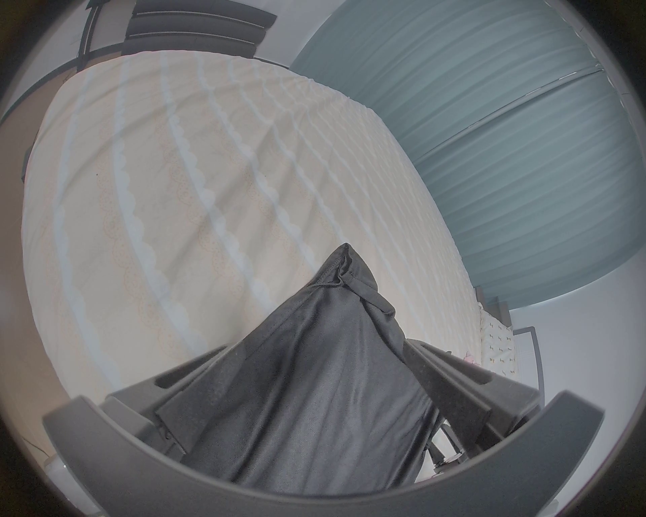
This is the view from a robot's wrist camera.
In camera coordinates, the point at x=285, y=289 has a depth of 18.4 centimetres.
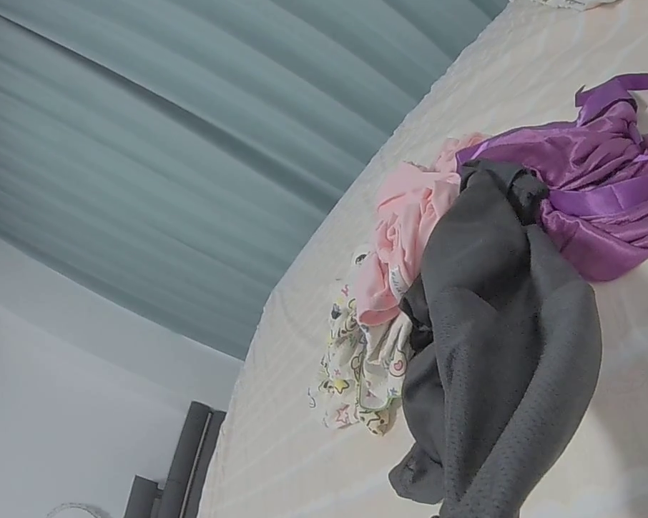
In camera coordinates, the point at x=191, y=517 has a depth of 220.9 centimetres.
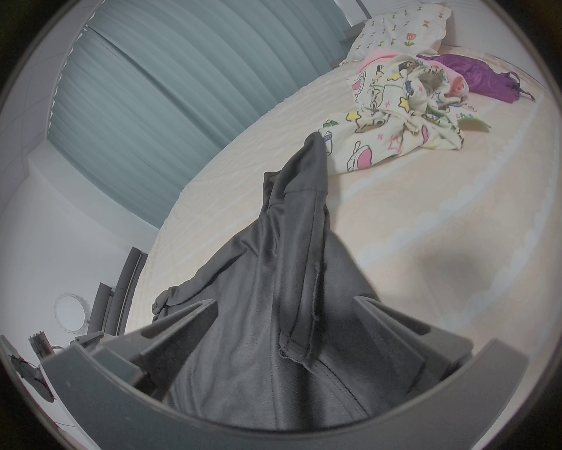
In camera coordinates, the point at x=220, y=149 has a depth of 135.6 centimetres.
